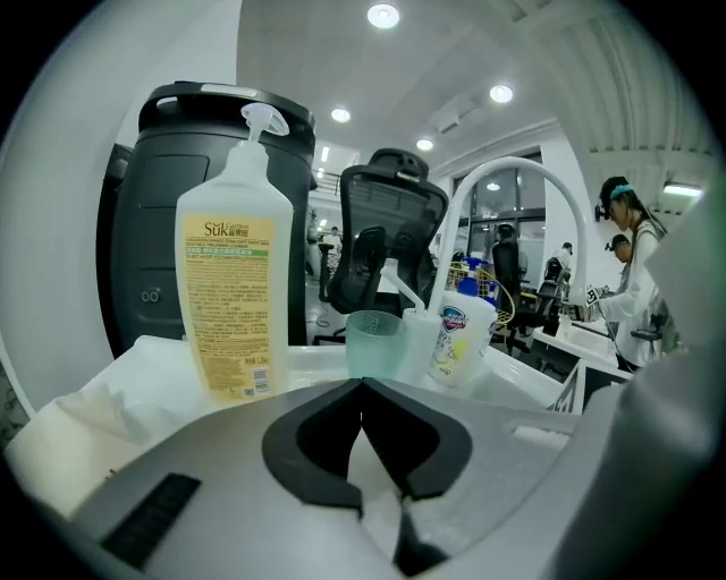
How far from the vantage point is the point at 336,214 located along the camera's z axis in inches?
207.08

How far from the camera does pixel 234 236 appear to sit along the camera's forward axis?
106 mm

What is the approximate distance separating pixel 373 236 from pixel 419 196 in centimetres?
27.9

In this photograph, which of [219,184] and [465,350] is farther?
[465,350]

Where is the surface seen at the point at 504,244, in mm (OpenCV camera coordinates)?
(1174, -398, 1150)

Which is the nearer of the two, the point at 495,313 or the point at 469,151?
the point at 495,313

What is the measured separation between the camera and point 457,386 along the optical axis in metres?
0.24

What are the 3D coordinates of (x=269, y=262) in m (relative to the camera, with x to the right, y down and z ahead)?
(-0.071, -0.023, 0.123)

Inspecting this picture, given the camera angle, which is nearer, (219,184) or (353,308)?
(219,184)

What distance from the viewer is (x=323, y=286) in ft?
3.18

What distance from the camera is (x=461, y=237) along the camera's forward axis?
5.23 m

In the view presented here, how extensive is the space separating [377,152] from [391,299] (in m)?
0.69

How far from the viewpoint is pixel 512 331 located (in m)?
1.27

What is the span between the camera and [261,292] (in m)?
0.13

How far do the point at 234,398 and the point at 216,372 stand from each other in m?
0.04

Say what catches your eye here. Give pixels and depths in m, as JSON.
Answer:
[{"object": "white soap bottle", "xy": [461, 338], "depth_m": 0.223}, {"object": "yellow-labelled pump bottle", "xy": [236, 283], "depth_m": 0.115}, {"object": "pale green cup", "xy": [376, 344], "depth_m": 0.187}]

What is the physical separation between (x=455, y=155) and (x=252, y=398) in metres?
7.05

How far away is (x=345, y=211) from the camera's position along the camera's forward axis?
0.69m
